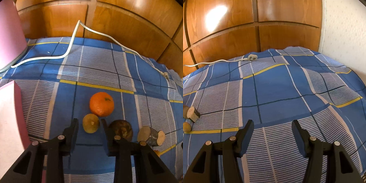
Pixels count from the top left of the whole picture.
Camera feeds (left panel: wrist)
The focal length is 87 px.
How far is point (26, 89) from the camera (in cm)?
14.1
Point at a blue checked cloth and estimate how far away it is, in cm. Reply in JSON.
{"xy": [103, 73], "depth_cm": 19.4}
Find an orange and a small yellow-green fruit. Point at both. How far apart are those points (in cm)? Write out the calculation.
Orange: pixel (101, 104), depth ≈ 12.3 cm
Small yellow-green fruit: pixel (91, 125), depth ≈ 11.0 cm
Gap in the image plane ≈ 3.1 cm
Depth gap = 12.3 - 11.0 = 1.3 cm
Distance = sqrt(gap in the image plane^2 + depth gap^2) = sqrt(3.1^2 + 1.3^2) = 3.4 cm
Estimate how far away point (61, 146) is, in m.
0.064
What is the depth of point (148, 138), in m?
0.108
